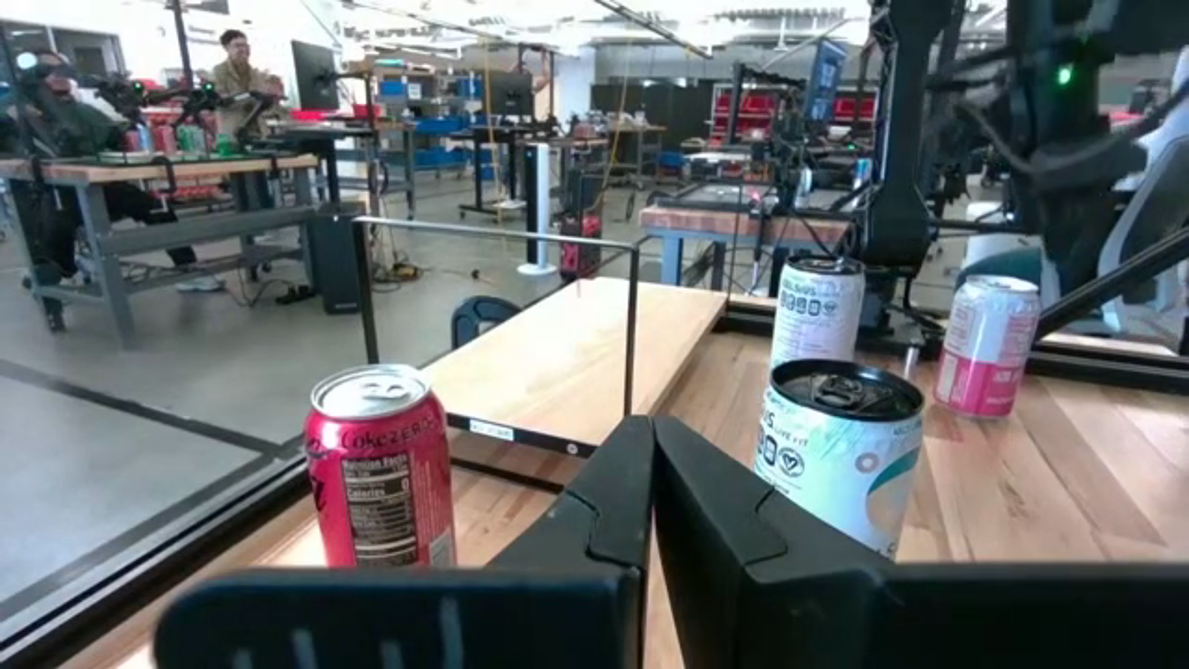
Input: Where is the pale can seen at (840, 420) relative to the red can seen at (378, 446) in the image, left or right?
Output: right
Input: With the white-and-pink can seen at (996, 300) as the goal, is the required motion of the red can seen at (378, 446) to the left or to the right in the image?
Output: right
Input: If the robot picked up the red can seen at (378, 446) and set it down at the white-and-pink can seen at (996, 300), would the object move farther from the camera or closer to the camera?
Output: farther
Input: In the image, should the white-and-pink can seen at (996, 300) move up or down to reach the red can seen at (378, 446)?
Output: down
Input: Which is true of the pale can seen at (840, 420) compared with the white-and-pink can seen at (996, 300): it is farther from the camera, or it is closer to the camera?
Output: closer
Input: Which vertical direction in the image is the white-and-pink can seen at (996, 300) from the pale can seen at (840, 420)? Answer up or down.
Output: up
